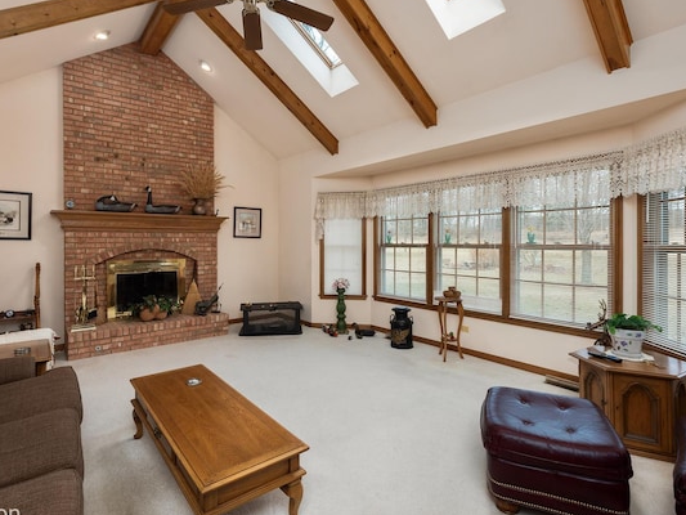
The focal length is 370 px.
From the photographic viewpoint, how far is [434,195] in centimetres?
503

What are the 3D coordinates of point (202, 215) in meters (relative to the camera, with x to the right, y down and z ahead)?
(-2.14, -0.64, 5.54)

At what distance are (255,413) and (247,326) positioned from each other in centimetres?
352

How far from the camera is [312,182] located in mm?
6021

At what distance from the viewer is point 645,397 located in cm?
263

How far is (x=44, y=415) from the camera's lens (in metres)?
1.86

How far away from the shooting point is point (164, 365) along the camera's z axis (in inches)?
162

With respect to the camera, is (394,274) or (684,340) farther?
(394,274)

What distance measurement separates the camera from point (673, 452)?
2.53 m

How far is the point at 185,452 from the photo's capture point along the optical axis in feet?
5.54

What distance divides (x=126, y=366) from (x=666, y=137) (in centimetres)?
552

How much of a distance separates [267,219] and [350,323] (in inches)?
93.0

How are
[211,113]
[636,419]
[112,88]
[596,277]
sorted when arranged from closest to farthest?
[636,419]
[596,277]
[112,88]
[211,113]

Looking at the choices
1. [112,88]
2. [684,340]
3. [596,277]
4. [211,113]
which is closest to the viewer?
[684,340]

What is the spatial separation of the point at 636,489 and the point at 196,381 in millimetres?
2722

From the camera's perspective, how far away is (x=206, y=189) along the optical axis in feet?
18.2

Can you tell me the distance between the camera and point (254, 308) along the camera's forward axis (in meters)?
5.51

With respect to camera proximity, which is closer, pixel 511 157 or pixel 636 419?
pixel 636 419

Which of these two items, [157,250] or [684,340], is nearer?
[684,340]

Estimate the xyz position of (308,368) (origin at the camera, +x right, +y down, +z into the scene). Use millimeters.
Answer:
(-394, 1227, 4086)

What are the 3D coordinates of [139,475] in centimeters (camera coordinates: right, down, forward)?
(-121, 129, 212)

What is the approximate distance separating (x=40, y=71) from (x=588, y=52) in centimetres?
597

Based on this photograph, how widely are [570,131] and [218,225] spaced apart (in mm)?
4691
